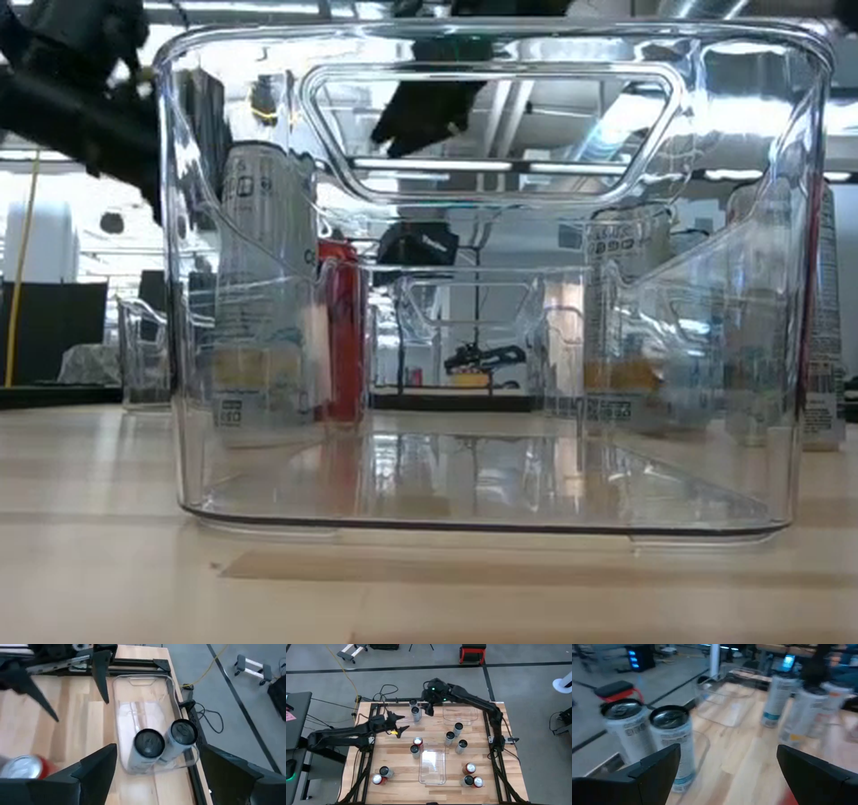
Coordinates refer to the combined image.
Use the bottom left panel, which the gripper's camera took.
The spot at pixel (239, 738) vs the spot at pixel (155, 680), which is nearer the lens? spot at pixel (155, 680)
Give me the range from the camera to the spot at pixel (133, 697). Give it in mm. 492
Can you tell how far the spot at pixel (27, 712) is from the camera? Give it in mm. 407
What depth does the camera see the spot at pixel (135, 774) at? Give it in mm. 370
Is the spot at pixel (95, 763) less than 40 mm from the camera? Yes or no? no
